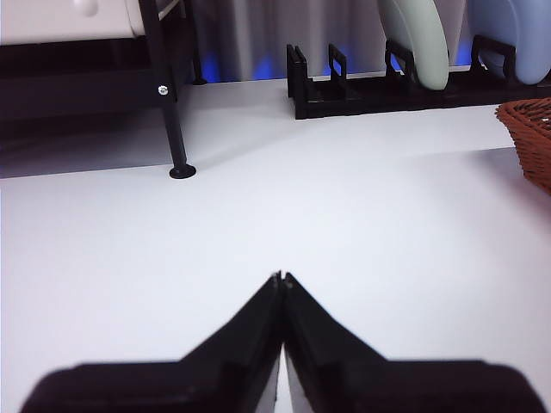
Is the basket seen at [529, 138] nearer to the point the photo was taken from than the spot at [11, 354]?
no

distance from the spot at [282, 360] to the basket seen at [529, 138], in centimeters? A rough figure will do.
29 centimeters

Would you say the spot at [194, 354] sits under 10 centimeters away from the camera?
yes

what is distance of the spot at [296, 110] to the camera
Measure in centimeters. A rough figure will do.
55 centimeters

